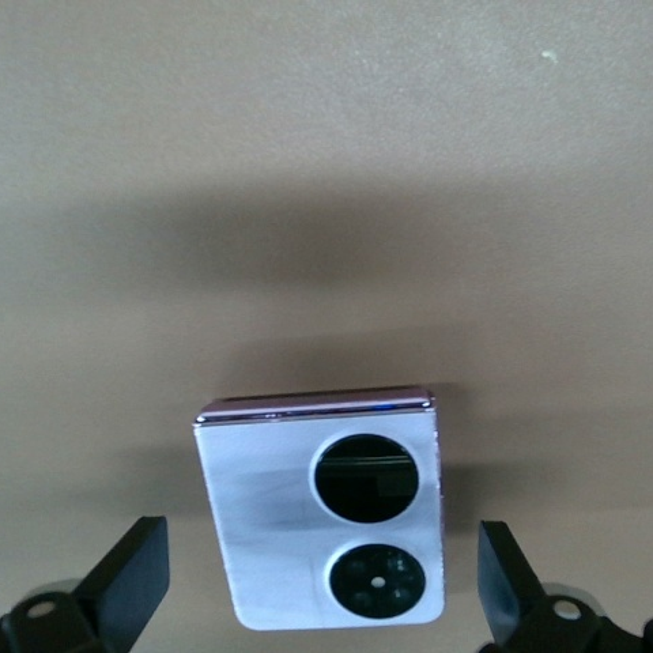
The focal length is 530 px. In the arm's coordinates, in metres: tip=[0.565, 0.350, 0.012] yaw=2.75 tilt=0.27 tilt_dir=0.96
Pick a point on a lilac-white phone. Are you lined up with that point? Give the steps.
Lilac-white phone: pixel (320, 512)
Spot straight below the gripper: (325, 527)
Gap right in the image ≈ -0.001 m
Gap up in the image ≈ 0.006 m
Image right, in the arm's axes = (cos(yaw), sin(yaw)) = (cos(2.75), sin(2.75)) = (-0.924, 0.382)
Image up, in the arm's axes = (-sin(yaw), cos(yaw)) = (-0.382, -0.924)
Move = gap right · image right + gap up · image up = -0.001 · (-0.924, 0.382) + 0.006 · (-0.382, -0.924) = (-0.001, -0.006) m
Target = tip + move = (0.565, 0.350) + (-0.001, -0.006) = (0.564, 0.344) m
Length of the move = √((-0.001)² + (-0.006)²) = 0.006 m
Lined up (within 0.02 m)? 0.006 < 0.02, so yes
